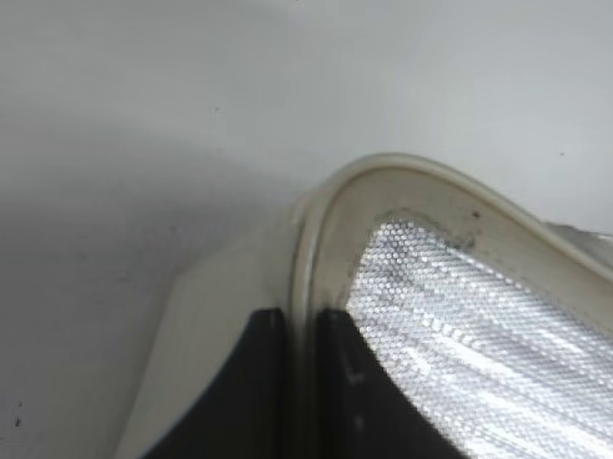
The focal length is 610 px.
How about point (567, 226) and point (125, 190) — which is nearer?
point (125, 190)

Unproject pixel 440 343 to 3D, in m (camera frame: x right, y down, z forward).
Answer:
(0.046, 0.039, 0.220)

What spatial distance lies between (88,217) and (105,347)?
5.5 centimetres

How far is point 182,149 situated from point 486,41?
185 mm

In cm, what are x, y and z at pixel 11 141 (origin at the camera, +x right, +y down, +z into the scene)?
(-12.5, -3.7, 25.7)

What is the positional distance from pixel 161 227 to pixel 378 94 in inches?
5.19

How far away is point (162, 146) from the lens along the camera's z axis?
10.85 inches

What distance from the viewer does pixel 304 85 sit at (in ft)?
1.00

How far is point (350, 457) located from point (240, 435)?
1.4cm

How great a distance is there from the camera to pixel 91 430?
244mm

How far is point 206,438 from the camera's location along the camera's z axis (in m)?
0.08

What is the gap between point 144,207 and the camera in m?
0.27

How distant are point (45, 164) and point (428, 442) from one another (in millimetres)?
227

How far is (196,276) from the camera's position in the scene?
0.26 metres

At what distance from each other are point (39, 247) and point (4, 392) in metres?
0.06

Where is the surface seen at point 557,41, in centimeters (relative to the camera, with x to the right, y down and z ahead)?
(14.7, -11.0, 36.0)

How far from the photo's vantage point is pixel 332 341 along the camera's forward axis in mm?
103

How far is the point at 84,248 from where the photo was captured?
0.26 m

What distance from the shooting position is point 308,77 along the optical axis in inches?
12.05

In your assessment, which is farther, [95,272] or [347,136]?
[347,136]
